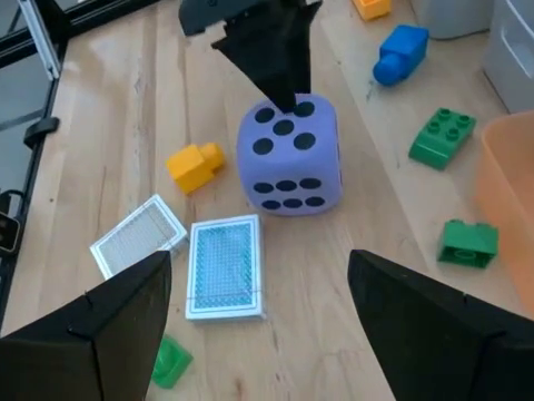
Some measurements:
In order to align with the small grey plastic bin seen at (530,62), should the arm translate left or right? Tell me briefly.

Right for the small grey plastic bin seen at (530,62).

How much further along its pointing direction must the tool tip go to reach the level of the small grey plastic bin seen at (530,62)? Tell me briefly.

Something like 0.185 m.

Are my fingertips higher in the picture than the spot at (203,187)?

No.

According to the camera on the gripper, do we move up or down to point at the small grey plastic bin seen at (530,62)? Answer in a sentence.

Go up.

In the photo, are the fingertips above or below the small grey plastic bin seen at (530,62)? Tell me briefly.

The fingertips appear below the small grey plastic bin seen at (530,62) in the photo.

